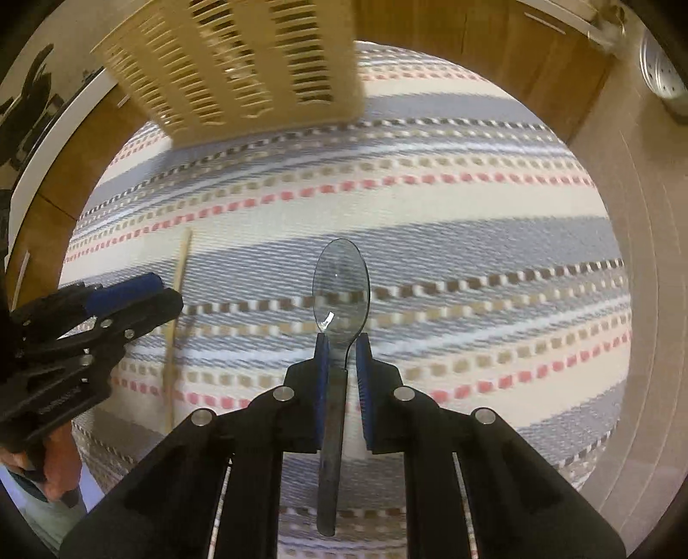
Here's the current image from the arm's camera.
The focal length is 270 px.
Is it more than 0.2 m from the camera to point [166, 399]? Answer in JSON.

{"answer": false}

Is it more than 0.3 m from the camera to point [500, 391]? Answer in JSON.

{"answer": false}

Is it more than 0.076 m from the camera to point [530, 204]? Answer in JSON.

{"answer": true}

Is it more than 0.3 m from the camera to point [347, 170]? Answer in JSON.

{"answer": false}

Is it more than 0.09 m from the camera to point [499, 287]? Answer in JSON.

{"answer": true}

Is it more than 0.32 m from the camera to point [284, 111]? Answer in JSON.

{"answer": false}

